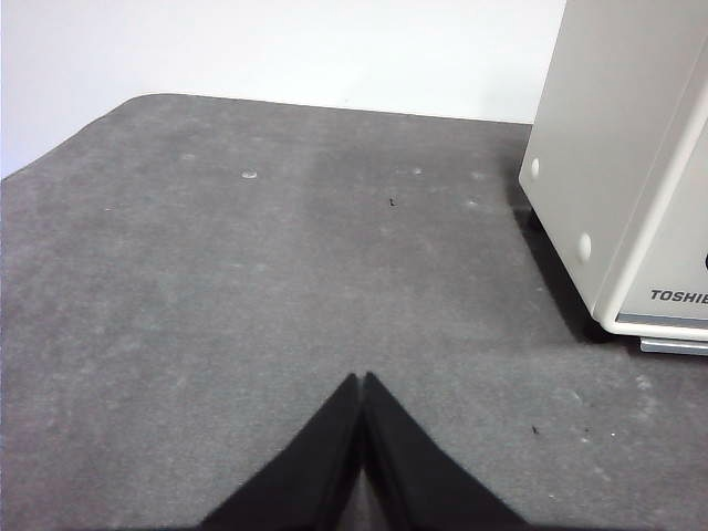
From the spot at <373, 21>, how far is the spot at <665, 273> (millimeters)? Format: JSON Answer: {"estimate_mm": 514}
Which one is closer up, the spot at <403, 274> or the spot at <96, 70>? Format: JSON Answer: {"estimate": "spot at <403, 274>"}
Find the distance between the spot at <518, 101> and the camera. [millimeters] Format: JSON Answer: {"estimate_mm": 705}
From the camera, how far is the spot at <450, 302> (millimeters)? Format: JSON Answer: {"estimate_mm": 351}
